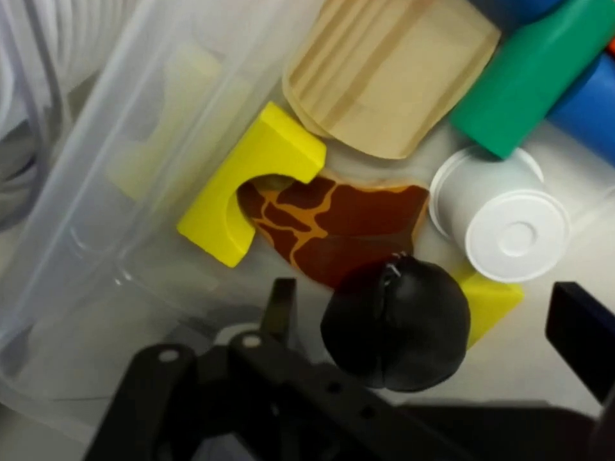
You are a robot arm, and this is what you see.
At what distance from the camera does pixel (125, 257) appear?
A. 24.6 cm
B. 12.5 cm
A. 24.6 cm
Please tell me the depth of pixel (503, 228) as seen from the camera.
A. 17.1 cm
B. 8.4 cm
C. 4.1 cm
A. 17.1 cm
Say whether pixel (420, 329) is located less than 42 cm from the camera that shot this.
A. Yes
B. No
A. Yes
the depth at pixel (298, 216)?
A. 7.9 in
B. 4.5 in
A. 7.9 in
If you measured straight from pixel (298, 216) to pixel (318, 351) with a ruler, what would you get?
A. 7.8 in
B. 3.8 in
B. 3.8 in
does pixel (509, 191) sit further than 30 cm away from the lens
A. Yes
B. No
B. No
